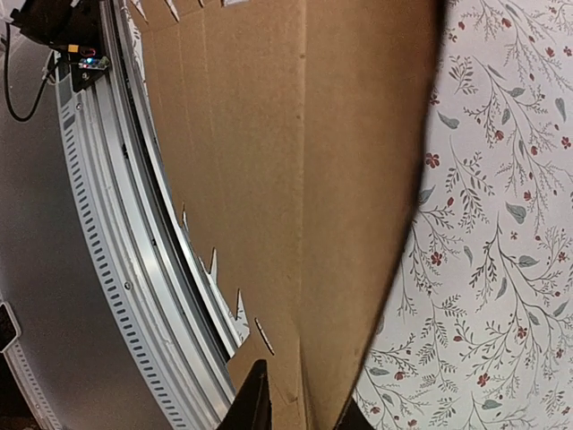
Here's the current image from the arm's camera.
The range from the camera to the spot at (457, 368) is 294 millimeters.
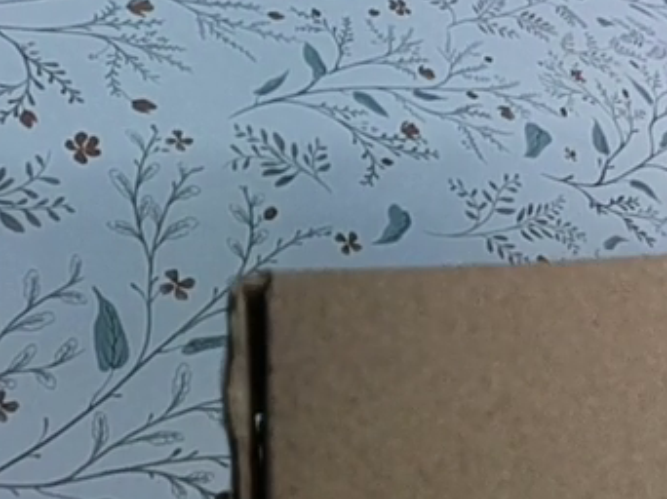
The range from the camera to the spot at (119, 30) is 327 millimeters.
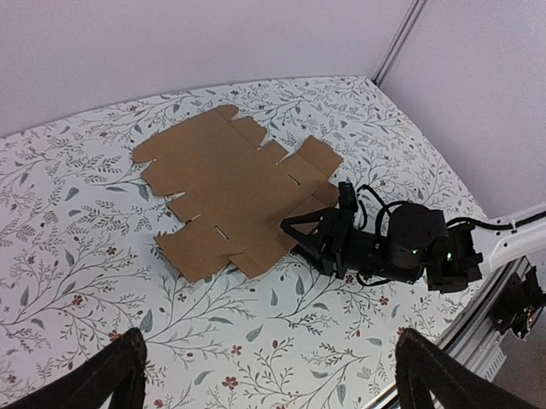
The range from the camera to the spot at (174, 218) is 440 millimeters.
